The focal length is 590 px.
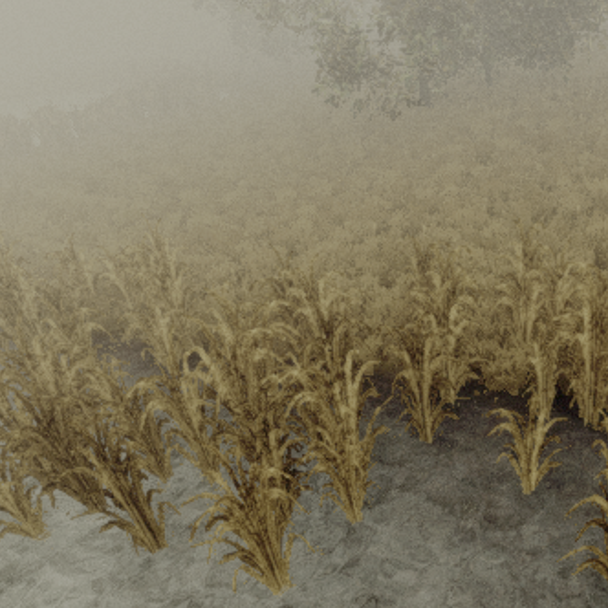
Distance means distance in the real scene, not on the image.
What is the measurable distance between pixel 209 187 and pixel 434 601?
15263 millimetres

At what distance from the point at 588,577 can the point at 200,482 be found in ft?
14.5

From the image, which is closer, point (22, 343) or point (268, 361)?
point (268, 361)

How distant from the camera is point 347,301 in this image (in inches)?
335

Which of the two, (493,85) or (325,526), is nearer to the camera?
(325,526)

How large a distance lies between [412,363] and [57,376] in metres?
4.51

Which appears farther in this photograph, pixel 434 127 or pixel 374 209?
pixel 434 127

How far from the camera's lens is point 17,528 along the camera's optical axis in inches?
261

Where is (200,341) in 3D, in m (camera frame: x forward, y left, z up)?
(9.91, 1.60, -0.66)

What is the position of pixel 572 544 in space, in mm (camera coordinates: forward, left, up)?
(4993, -2520, -2269)

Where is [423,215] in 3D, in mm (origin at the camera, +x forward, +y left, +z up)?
(12217, -2564, 1818)

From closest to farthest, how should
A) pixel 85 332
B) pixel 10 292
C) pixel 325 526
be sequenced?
pixel 325 526 < pixel 85 332 < pixel 10 292

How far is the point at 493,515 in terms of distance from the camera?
5527 mm

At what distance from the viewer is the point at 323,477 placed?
6.64m

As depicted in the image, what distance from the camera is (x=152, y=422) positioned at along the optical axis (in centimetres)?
685

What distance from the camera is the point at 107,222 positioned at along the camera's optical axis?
16.9m

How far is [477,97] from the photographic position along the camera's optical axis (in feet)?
72.9

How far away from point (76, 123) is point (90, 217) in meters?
15.6

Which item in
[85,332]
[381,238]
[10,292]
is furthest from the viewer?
[381,238]

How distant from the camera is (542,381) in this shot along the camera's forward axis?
6352 mm

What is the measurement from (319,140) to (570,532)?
17.5m

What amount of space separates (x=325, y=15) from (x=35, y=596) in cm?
1718

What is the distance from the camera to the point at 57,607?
5957 mm
